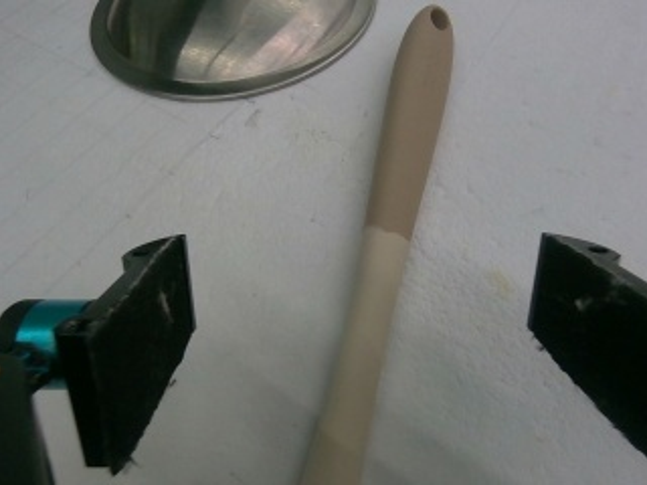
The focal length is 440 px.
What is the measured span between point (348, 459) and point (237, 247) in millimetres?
76

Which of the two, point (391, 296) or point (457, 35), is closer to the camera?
point (391, 296)

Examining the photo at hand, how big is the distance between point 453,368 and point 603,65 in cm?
15.1

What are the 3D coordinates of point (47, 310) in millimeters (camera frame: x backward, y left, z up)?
(-69, 44, -11)

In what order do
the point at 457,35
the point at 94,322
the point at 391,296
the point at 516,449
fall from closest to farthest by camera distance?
the point at 94,322 < the point at 516,449 < the point at 391,296 < the point at 457,35

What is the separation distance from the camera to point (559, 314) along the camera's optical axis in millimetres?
89

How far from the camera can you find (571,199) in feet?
0.508

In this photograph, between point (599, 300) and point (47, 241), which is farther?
point (47, 241)

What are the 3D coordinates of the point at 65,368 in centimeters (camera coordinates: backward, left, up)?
(-6.0, 3.6, -1.7)

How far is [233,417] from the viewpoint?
0.123 meters

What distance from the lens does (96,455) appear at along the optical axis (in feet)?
0.201

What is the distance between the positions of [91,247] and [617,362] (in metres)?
0.156

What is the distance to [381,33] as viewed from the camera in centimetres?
20.9

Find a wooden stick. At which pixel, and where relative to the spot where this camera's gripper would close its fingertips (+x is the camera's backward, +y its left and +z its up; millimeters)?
[387,251], offset (-32, -14, 3)

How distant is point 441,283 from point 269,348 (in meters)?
0.058

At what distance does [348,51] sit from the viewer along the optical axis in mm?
204

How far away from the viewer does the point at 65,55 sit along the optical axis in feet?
0.697

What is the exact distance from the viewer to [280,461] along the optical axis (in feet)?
0.384
